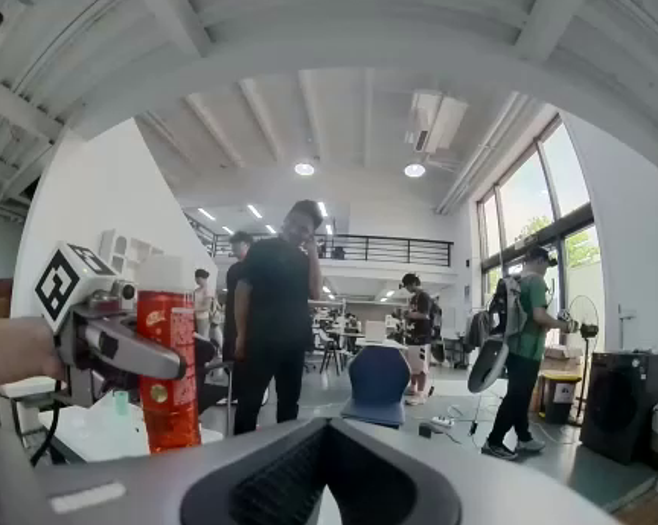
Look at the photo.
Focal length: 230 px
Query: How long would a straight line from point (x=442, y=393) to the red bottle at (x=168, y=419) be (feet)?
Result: 12.1
